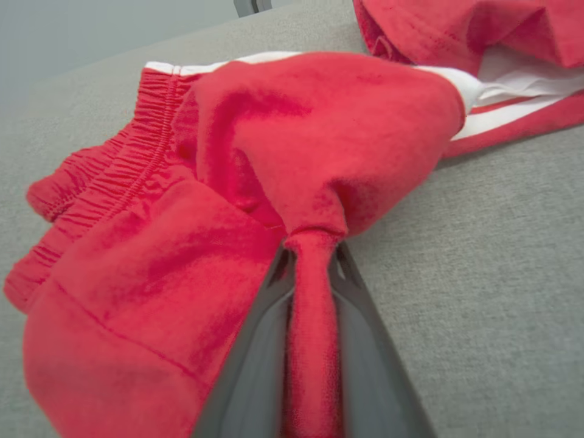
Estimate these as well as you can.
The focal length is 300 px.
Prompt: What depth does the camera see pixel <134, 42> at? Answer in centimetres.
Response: The estimated depth of pixel <134, 42> from the camera is 70.4 centimetres.

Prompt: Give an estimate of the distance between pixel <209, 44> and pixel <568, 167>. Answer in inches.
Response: The straight-line distance between pixel <209, 44> and pixel <568, 167> is 12.1 inches.

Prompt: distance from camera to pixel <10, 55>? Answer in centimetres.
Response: The estimated depth of pixel <10, 55> from the camera is 71.9 centimetres.

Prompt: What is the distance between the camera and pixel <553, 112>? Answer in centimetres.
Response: Pixel <553, 112> has a depth from the camera of 13.8 centimetres.

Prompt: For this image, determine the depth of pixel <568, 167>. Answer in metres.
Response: In camera coordinates, pixel <568, 167> has a depth of 0.130 metres.

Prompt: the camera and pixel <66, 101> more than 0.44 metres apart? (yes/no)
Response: No.

